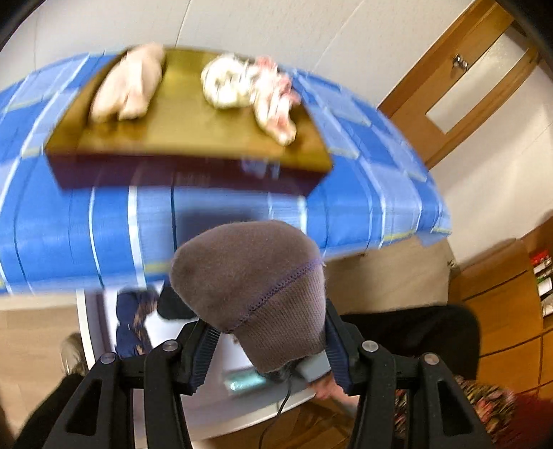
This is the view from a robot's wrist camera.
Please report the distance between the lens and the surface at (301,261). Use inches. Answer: It's 3.4 inches away.
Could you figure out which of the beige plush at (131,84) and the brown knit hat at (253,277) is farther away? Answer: The beige plush is further.
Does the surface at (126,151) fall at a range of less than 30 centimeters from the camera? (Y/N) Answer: Y
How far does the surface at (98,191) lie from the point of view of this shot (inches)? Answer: The depth is 5.4 inches.
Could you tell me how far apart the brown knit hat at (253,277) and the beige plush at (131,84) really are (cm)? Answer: Roughly 25.7 centimeters.
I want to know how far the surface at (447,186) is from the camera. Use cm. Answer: It's about 122.7 centimeters away.
